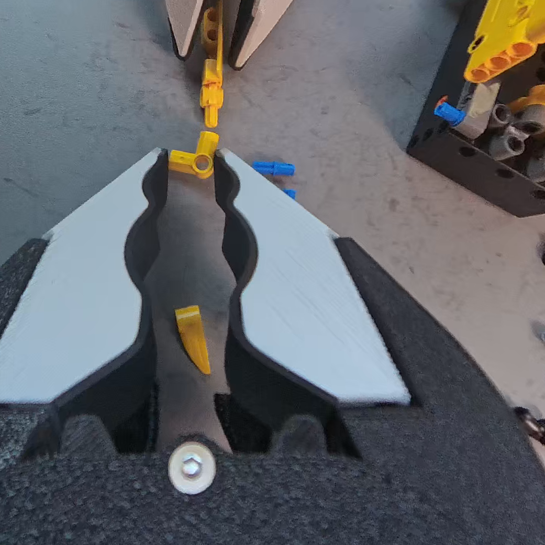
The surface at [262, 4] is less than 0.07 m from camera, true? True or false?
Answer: false
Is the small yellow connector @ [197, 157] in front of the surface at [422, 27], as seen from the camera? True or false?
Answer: true
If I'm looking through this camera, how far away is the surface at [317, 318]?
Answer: approx. 81 mm
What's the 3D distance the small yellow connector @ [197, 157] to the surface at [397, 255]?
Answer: approx. 88 mm
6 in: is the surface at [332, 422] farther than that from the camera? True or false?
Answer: false
